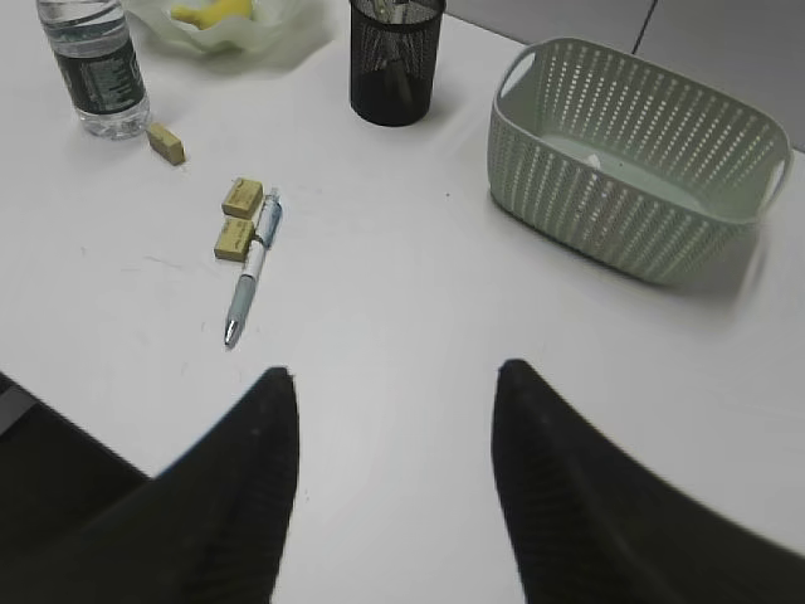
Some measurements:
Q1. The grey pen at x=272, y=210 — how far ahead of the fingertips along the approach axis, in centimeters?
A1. 36.5 cm

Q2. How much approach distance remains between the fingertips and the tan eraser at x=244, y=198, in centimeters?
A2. 36.6 cm

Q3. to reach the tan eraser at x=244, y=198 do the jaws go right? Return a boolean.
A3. false

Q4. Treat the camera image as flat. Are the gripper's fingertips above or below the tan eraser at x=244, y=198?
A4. below

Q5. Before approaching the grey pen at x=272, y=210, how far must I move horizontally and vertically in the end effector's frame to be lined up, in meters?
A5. 0.093 m left and 0.078 m down

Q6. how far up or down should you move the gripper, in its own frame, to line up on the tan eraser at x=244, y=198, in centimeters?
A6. 6.8 cm down

